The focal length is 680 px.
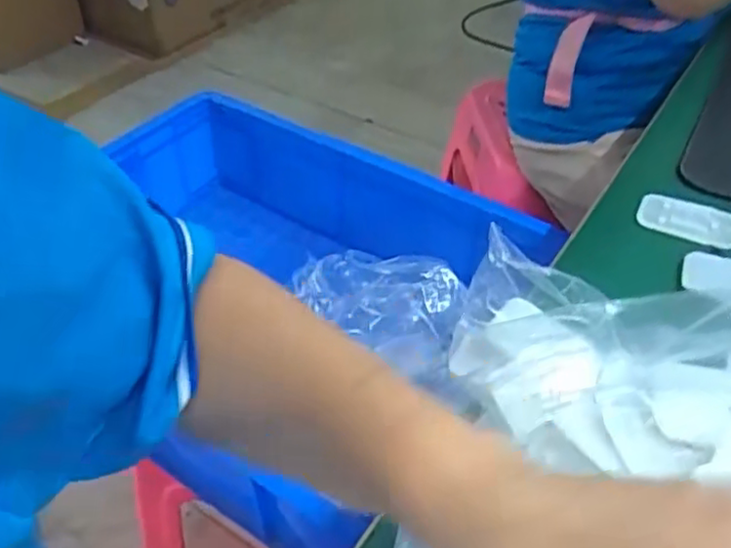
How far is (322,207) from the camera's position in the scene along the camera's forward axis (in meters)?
0.896

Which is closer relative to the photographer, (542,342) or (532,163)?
(542,342)

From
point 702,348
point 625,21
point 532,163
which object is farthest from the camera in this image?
point 532,163

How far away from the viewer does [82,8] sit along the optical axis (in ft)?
7.631

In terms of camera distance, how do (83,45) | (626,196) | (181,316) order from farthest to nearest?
(83,45) > (626,196) > (181,316)

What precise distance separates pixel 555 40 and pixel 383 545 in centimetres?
66.0

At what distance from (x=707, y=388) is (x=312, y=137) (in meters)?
0.565

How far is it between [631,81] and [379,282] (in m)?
0.375

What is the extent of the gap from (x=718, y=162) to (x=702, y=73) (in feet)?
0.570

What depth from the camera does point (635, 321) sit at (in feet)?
1.327

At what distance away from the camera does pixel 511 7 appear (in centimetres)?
110.7

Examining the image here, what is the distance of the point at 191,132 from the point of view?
0.895 meters

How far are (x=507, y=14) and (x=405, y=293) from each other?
0.632m

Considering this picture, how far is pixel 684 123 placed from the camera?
1.977 feet

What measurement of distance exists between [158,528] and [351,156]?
18.10 inches

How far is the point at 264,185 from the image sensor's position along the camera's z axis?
91.2 cm

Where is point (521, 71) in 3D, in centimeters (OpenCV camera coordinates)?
(19.7, -25.6, 86.9)

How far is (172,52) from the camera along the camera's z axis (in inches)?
86.93

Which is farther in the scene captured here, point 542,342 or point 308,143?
point 308,143

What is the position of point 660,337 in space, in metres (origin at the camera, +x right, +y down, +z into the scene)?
(0.170, 0.037, 0.397)

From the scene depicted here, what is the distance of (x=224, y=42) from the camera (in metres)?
2.157

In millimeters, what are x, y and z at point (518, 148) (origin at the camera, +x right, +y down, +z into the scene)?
(203, -166, 910)

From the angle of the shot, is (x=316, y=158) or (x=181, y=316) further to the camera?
(x=316, y=158)
